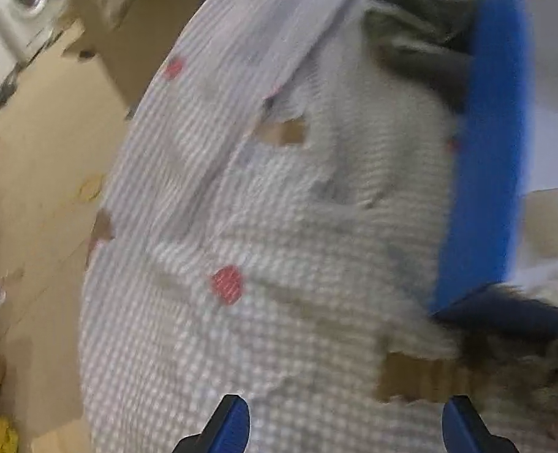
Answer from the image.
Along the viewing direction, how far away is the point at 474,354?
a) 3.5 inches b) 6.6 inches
b
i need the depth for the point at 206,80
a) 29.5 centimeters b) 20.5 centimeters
a
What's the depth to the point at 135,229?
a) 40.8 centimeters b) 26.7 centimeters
b
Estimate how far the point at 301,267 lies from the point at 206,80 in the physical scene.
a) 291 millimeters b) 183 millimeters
b
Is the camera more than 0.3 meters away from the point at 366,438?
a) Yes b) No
b
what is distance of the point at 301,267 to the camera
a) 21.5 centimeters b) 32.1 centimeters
a
